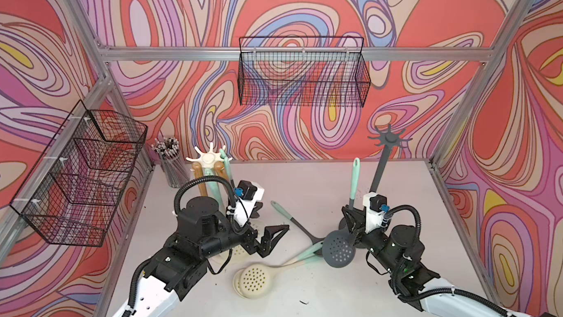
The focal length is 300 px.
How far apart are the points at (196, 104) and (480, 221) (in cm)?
104.9
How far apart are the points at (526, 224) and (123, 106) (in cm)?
127.6
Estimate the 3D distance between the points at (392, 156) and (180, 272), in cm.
103.1
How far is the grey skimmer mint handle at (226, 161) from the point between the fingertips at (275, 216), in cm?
16.8
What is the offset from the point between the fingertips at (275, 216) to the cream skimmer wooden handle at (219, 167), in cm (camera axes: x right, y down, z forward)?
-12.2, -10.9, -3.8
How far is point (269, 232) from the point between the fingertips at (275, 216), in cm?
10.3
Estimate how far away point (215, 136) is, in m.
1.166
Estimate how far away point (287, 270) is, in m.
0.921
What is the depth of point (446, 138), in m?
1.166
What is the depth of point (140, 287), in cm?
48.5
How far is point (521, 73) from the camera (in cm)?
82.4
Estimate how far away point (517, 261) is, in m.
0.841
